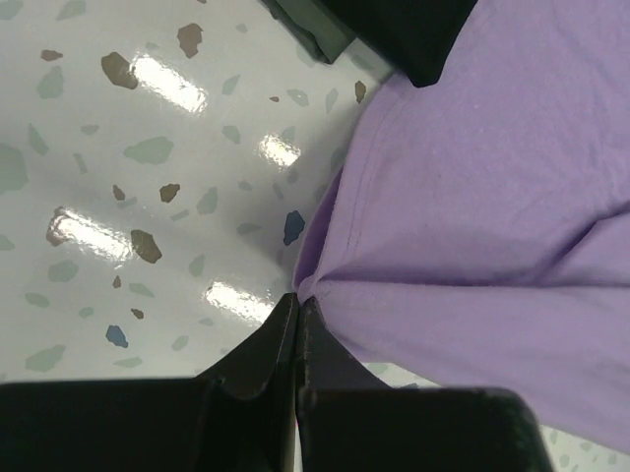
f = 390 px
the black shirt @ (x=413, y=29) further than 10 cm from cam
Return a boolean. True
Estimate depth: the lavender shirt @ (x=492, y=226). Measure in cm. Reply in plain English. Approximately 27.3 cm.
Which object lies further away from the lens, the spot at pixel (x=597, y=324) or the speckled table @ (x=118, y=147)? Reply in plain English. The spot at pixel (x=597, y=324) is deeper.
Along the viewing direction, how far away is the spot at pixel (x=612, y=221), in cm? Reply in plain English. Somewhere near 29.9 cm.
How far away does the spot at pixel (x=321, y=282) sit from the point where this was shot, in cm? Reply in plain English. Its depth is about 23.3 cm.
